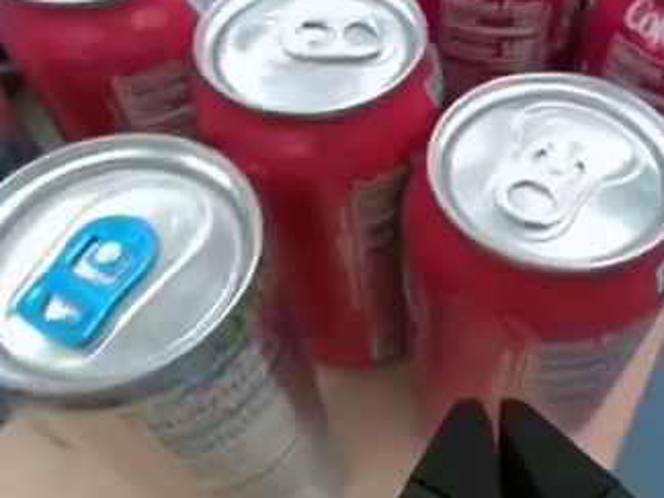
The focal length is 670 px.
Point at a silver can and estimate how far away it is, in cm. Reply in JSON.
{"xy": [113, 310], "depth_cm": 10.5}
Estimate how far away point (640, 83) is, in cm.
18.3
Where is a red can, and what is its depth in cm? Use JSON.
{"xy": [546, 232], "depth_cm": 13.0}
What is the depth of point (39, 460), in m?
0.225
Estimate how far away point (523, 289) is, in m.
0.133
